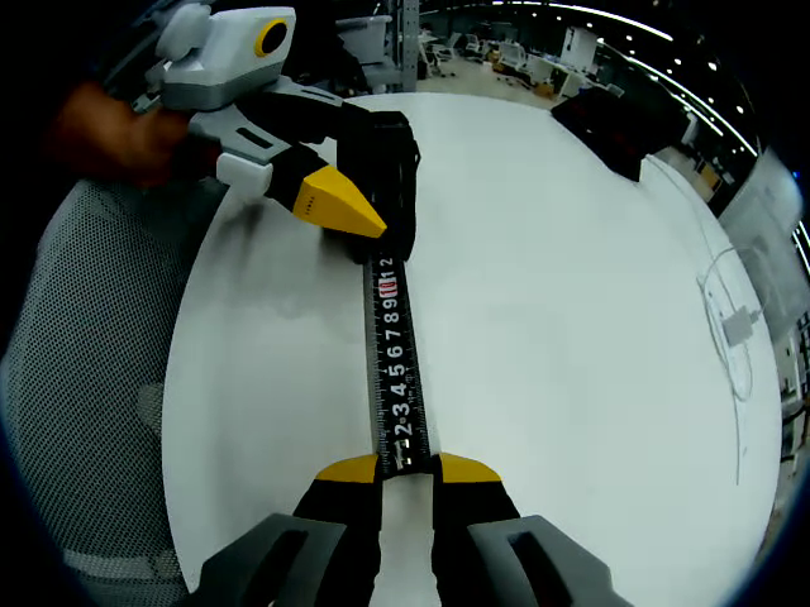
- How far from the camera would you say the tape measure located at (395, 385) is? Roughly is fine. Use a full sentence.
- The tape measure located at (395, 385) has a depth from the camera of 12 cm.
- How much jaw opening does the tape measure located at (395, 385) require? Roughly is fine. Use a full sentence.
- A gripper closing on the tape measure located at (395, 385) needs an opening of about 2 cm.
